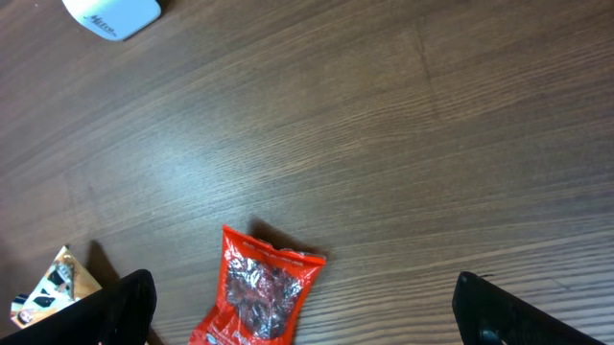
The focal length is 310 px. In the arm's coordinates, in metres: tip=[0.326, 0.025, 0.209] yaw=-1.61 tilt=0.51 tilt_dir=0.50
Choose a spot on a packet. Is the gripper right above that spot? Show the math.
Packet: pixel (267, 274)
Where the gripper would land: (368, 208)
Gap right in the image ≈ -0.097 m
Gap up in the image ≈ -0.067 m
Image right, in the arm's axes = (cos(yaw), sin(yaw)) = (cos(-1.61), sin(-1.61)) = (-0.039, -0.999)
Image up, in the arm's axes = (-sin(yaw), cos(yaw)) = (0.999, -0.039)
Move = gap right · image right + gap up · image up = -0.097 · (-0.039, -0.999) + (-0.067) · (0.999, -0.039) = (-0.063, 0.100) m
Target = tip + move = (0.326, 0.025) + (-0.063, 0.100) = (0.263, 0.125) m
Length of the move = √((-0.063)² + 0.100²) = 0.118 m
Lined up (within 0.02 m)? 0.118 ≥ 0.02, so no
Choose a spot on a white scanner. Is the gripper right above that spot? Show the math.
White scanner: pixel (113, 18)
Where the gripper would land: (368, 208)
Gap right in the image ≈ -0.291 m
Gap up in the image ≈ 0.217 m
Image right, in the arm's axes = (cos(yaw), sin(yaw)) = (cos(-1.61), sin(-1.61)) = (-0.039, -0.999)
Image up, in the arm's axes = (-sin(yaw), cos(yaw)) = (0.999, -0.039)
Move = gap right · image right + gap up · image up = -0.291 · (-0.039, -0.999) + 0.217 · (0.999, -0.039) = (0.228, 0.282) m
Target = tip + move = (0.326, 0.025) + (0.228, 0.282) = (0.554, 0.307) m
Length of the move = √(0.228² + 0.282²) = 0.363 m
Lined up (within 0.02 m)? 0.363 ≥ 0.02, so no
